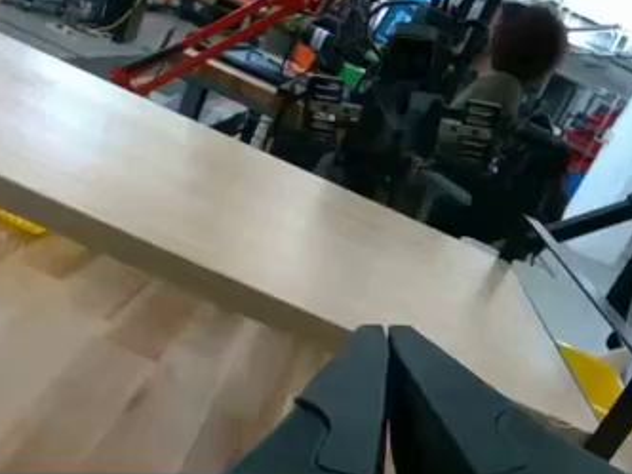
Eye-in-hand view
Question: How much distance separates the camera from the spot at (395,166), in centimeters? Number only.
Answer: 60

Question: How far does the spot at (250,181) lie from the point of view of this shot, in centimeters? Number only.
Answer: 34

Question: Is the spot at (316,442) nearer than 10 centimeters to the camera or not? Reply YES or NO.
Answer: YES

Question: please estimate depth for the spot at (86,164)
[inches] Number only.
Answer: 10

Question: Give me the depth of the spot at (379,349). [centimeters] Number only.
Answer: 9

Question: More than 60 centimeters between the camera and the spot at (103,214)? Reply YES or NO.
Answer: NO

